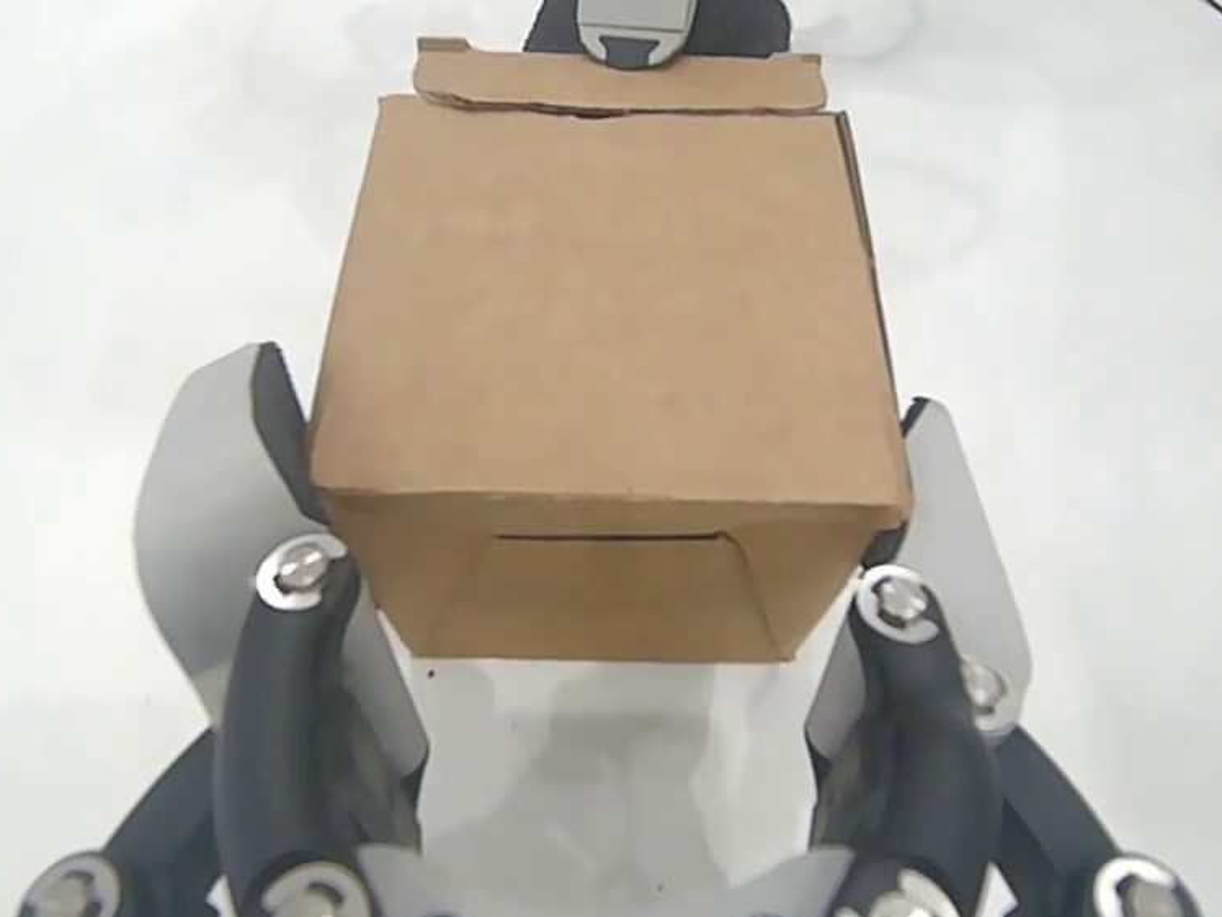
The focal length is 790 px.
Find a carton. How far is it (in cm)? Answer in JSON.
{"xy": [593, 296], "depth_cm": 11.6}
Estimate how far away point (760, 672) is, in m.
0.17
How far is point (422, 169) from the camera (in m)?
0.13
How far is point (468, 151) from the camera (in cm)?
13.1
